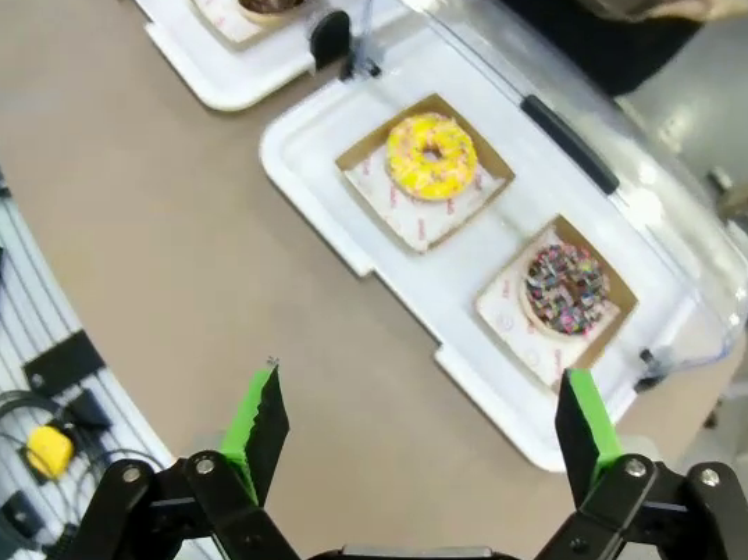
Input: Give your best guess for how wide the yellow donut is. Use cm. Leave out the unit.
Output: 9.3
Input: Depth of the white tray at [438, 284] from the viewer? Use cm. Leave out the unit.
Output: 49.7
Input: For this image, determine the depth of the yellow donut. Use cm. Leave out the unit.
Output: 52.9
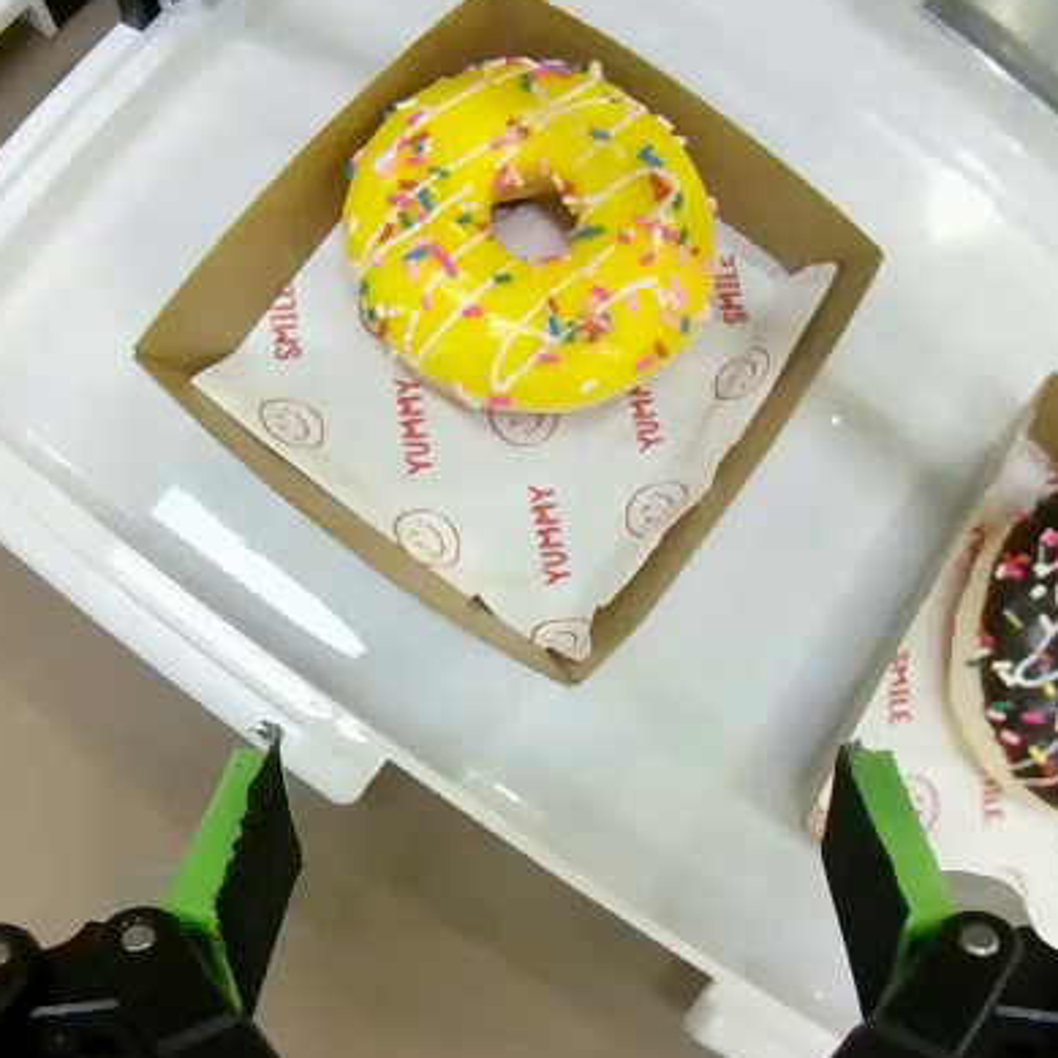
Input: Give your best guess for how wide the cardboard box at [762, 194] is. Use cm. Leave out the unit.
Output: 13.5
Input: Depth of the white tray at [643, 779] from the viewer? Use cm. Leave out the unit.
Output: 24.1
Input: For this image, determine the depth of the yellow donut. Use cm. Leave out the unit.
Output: 22.5
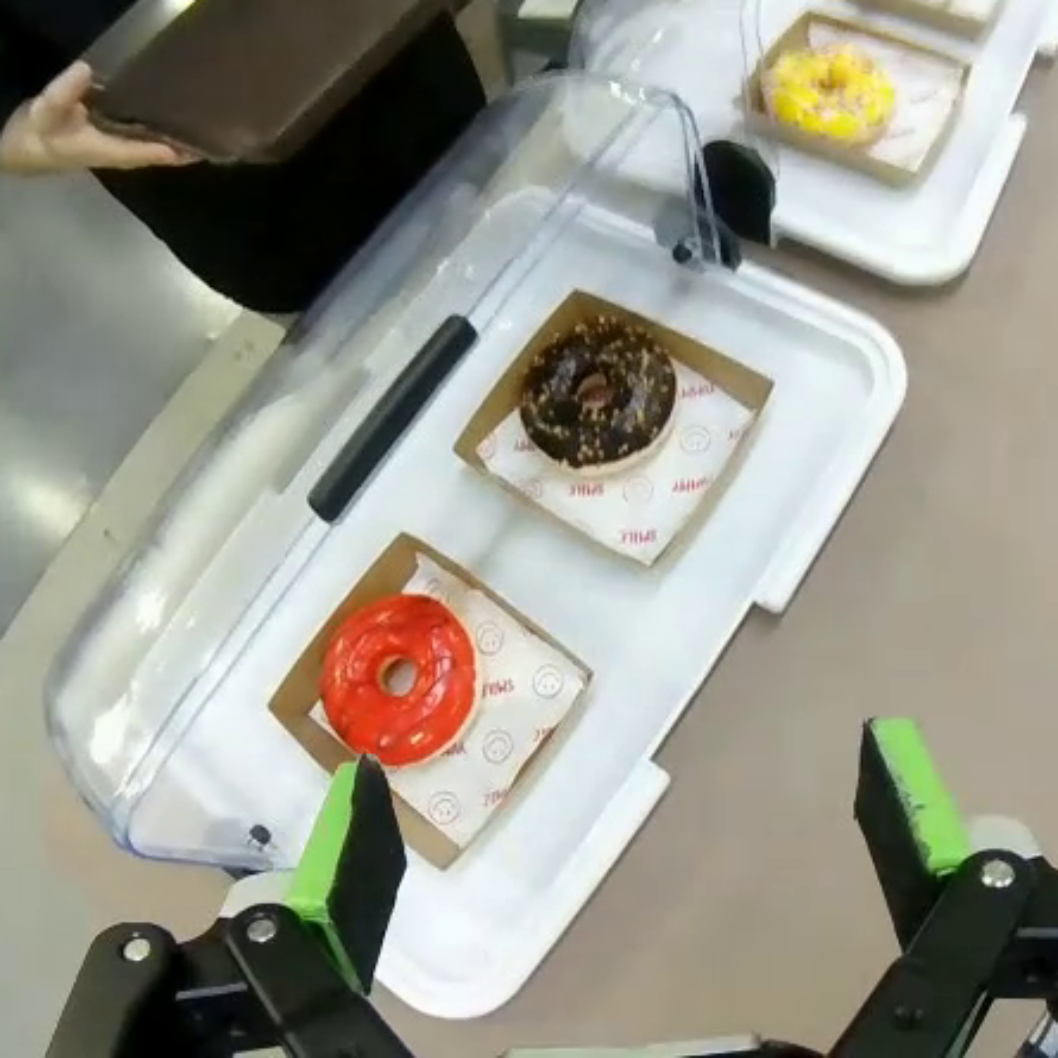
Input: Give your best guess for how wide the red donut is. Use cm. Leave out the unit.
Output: 8.1
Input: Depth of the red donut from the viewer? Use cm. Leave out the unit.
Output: 44.0
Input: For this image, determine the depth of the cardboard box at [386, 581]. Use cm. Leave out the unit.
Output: 46.3
